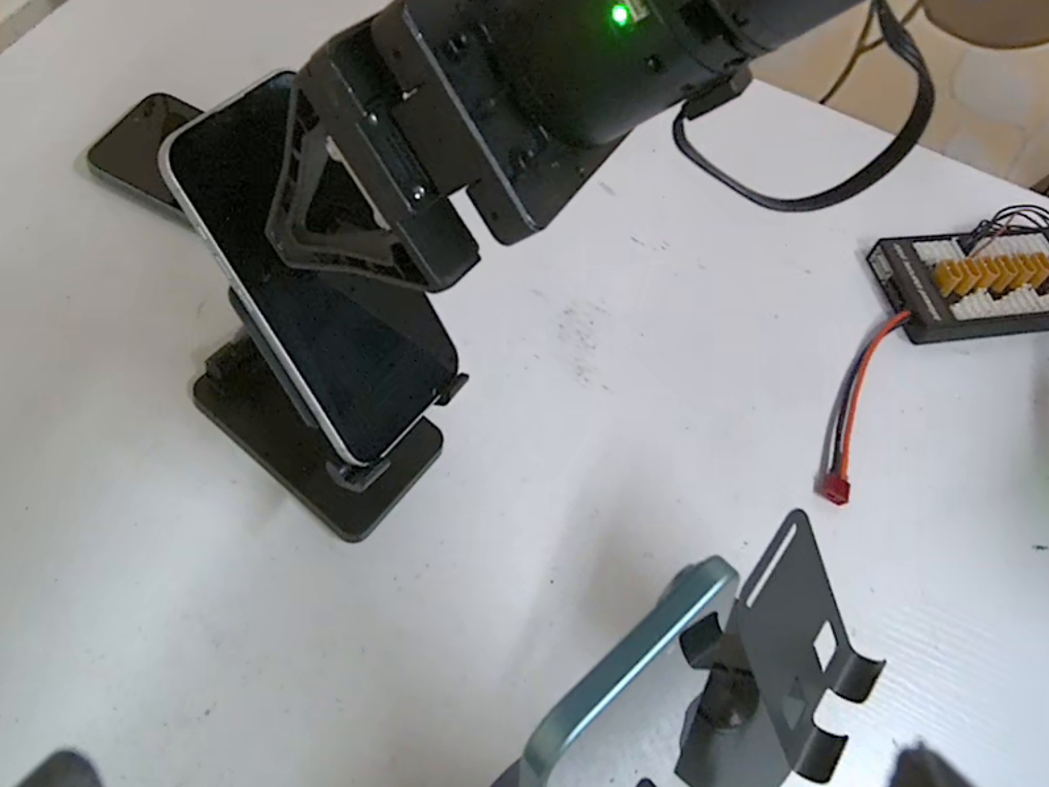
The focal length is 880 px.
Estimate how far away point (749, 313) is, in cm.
53.0
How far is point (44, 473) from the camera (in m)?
0.406
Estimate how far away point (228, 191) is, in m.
0.330
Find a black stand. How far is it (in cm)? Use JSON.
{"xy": [243, 394], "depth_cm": 43.8}
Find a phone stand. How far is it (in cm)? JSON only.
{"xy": [779, 653], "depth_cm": 33.0}
